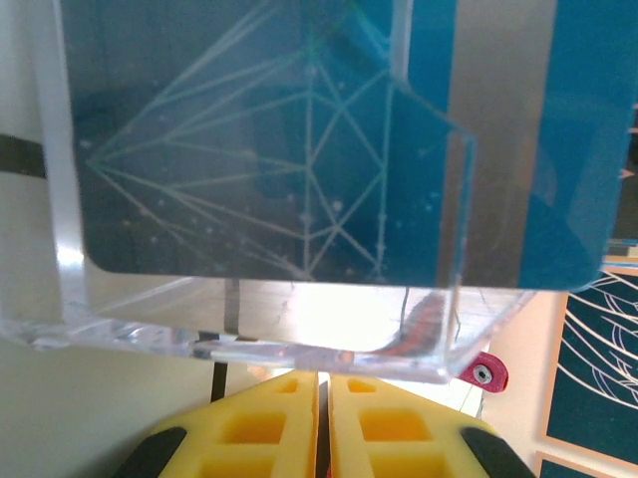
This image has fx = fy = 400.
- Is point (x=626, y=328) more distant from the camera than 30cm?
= yes
